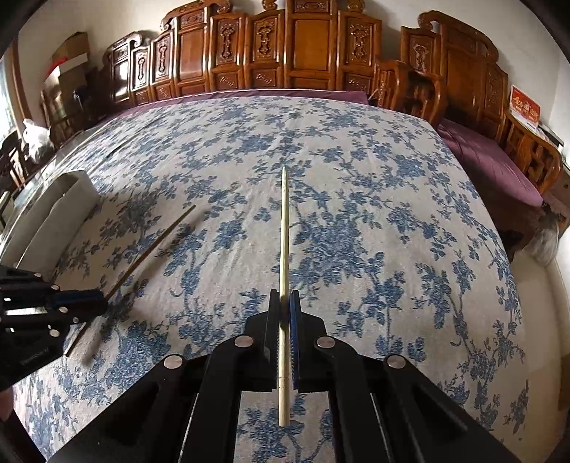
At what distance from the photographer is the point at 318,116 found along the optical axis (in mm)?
397

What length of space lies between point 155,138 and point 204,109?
6.28 inches

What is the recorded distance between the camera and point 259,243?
19.3cm

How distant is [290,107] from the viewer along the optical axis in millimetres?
433

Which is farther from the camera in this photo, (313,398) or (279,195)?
(279,195)

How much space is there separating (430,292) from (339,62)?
1135 mm

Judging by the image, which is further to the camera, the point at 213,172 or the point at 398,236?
the point at 213,172

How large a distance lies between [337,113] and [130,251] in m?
0.43

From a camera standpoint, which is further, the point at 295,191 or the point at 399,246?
the point at 295,191

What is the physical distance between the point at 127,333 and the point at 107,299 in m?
0.05

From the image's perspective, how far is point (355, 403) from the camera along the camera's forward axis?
45 millimetres

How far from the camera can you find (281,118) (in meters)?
0.39

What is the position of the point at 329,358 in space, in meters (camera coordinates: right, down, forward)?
(0.015, 0.042, 0.066)

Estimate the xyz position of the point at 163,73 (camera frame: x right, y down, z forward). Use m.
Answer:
(-0.779, -1.036, 1.030)

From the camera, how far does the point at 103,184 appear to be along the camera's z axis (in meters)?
0.28

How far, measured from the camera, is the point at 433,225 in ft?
0.67

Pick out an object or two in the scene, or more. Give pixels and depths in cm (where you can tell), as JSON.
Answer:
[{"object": "blue-flowered tablecloth", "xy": [359, 222], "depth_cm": 20.7}, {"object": "pale chopstick", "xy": [284, 233]}, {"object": "purple-cushioned bench", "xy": [487, 160]}, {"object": "brown chopstick", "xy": [154, 244], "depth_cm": 19.5}]

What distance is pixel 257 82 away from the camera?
39.72 inches
